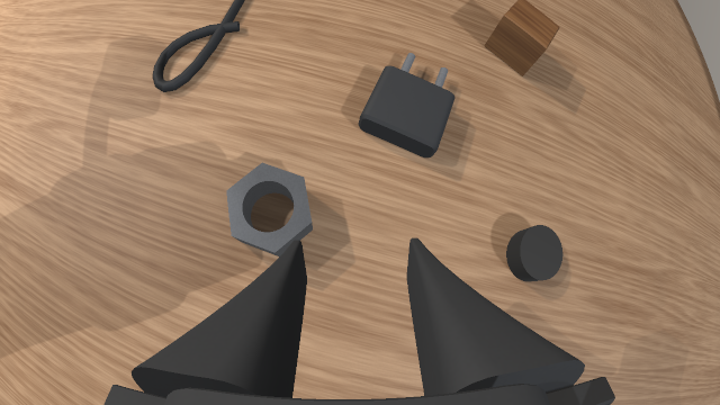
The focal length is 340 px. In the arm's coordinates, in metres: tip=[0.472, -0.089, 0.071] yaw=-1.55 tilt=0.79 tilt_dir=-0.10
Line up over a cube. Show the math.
Cube: pixel (522, 36)
Where the gripper would land, going straight down: (342, 271)
Gap right in the image ~ 0.101 m
Gap up in the image ~ 0.122 m
Image right, in the arm's axes = (cos(yaw), sin(yaw)) = (cos(-1.55), sin(-1.55)) = (0.021, -1.000)
Image up, in the arm's axes = (-sin(yaw), cos(yaw)) = (1.000, 0.021)
Move = gap right * image right + gap up * image up = 0.101 * (0.021, -1.000) + 0.122 * (1.000, 0.021) = (0.124, -0.098) m
Goal = tip + move = (0.472, -0.089) + (0.124, -0.098) = (0.596, -0.187) m
Distance to move = sqrt(0.124**2 + (-0.098)**2) = 0.158 m
Already lined up (within 0.02 m)? 0.158 >= 0.02, so no
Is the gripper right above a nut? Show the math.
Nut: pixel (253, 192)
Where the gripper would land, going straight down: (342, 271)
Gap right in the image ~ -0.037 m
Gap up in the image ~ 0.032 m
Image right, in the arm's axes = (cos(yaw), sin(yaw)) = (cos(-1.55), sin(-1.55)) = (0.021, -1.000)
Image up, in the arm's axes = (-sin(yaw), cos(yaw)) = (1.000, 0.021)
Move = gap right * image right + gap up * image up = -0.037 * (0.021, -1.000) + 0.032 * (1.000, 0.021) = (0.031, 0.038) m
Goal = tip + move = (0.472, -0.089) + (0.031, 0.038) = (0.503, -0.051) m
Distance to move = sqrt(0.031**2 + 0.038**2) = 0.049 m
Lined up (within 0.02 m)? 0.049 >= 0.02, so no
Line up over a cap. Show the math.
Cap: pixel (534, 253)
Where the gripper would land, going straight down: (342, 271)
Gap right in the image ~ 0.087 m
Gap up in the image ~ 0.003 m
Image right, in the arm's axes = (cos(yaw), sin(yaw)) = (cos(-1.55), sin(-1.55)) = (0.021, -1.000)
Image up, in the arm's axes = (-sin(yaw), cos(yaw)) = (1.000, 0.021)
Move = gap right * image right + gap up * image up = 0.087 * (0.021, -1.000) + 0.003 * (1.000, 0.021) = (0.005, -0.087) m
Goal = tip + move = (0.472, -0.089) + (0.005, -0.087) = (0.477, -0.176) m
Distance to move = sqrt(0.005**2 + (-0.087)**2) = 0.087 m
Already lined up (within 0.02 m)? 0.087 >= 0.02, so no
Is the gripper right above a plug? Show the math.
Plug: pixel (408, 109)
Where the gripper would land, going straight down: (342, 271)
Gap right in the image ~ 0.029 m
Gap up in the image ~ 0.070 m
Image right, in the arm's axes = (cos(yaw), sin(yaw)) = (cos(-1.55), sin(-1.55)) = (0.021, -1.000)
Image up, in the arm's axes = (-sin(yaw), cos(yaw)) = (1.000, 0.021)
Move = gap right * image right + gap up * image up = 0.029 * (0.021, -1.000) + 0.070 * (1.000, 0.021) = (0.071, -0.028) m
Goal = tip + move = (0.472, -0.089) + (0.071, -0.028) = (0.543, -0.117) m
Distance to move = sqrt(0.071**2 + (-0.028)**2) = 0.076 m
Lined up (within 0.02 m)? 0.076 >= 0.02, so no
